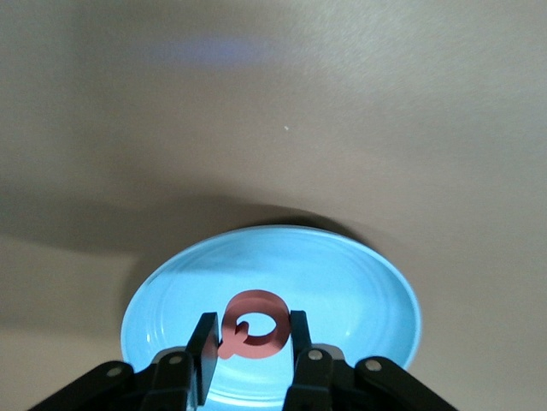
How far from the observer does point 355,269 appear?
8.45 inches

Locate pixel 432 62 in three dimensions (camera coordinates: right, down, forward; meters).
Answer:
(0.078, -0.071, 0.162)

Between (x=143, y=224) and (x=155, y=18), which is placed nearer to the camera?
(x=155, y=18)

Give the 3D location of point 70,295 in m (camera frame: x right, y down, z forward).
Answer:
(-0.138, 0.060, 0.220)

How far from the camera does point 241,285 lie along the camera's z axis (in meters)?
0.217

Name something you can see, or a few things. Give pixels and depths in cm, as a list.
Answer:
- blue plate (359, 283): 22.1 cm

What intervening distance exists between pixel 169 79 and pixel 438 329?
253 millimetres

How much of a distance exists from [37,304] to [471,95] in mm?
296

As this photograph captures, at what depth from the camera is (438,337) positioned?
256mm

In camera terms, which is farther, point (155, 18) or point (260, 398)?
point (260, 398)

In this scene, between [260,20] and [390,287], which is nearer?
[260,20]

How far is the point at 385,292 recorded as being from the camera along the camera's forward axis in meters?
0.221

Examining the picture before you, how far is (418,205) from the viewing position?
199 mm

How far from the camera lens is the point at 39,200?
186mm

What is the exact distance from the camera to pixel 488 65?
0.537 feet

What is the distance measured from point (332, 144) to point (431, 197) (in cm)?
7.1

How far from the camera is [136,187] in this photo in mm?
186

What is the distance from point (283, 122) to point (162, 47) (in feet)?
0.221
